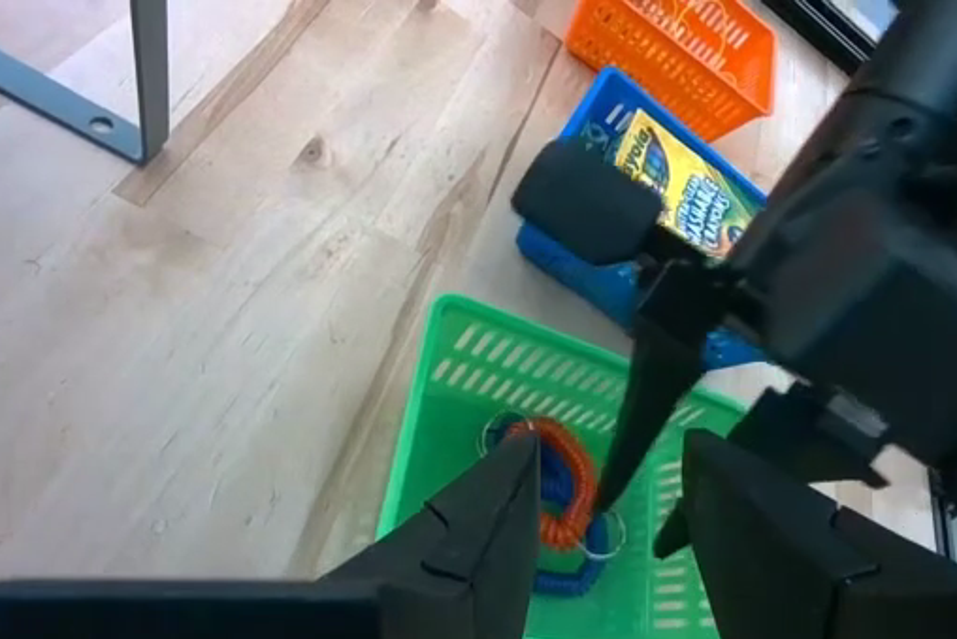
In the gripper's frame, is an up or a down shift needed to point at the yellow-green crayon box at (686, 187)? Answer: The gripper should go up.
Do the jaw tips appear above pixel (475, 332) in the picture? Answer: No.
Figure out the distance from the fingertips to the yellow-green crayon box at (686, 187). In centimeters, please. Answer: It's 25 centimetres.
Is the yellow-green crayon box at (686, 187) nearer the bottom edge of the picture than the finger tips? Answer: No.
